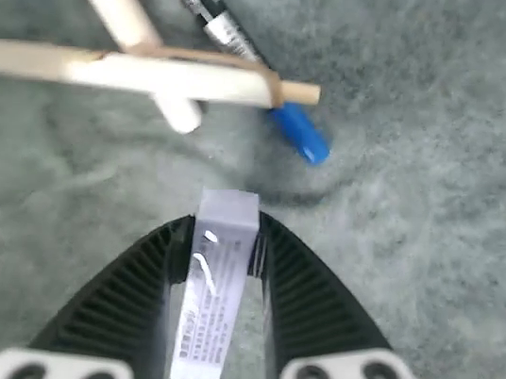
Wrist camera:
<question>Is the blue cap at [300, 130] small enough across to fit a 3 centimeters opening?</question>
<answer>yes</answer>
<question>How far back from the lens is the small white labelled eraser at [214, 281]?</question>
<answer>about 12.5 centimeters</answer>
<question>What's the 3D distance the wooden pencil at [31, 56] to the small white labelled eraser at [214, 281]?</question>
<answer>about 9.4 centimeters</answer>
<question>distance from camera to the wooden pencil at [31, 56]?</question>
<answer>about 14.0 centimeters</answer>
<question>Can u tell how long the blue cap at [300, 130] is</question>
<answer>about 2.5 centimeters</answer>
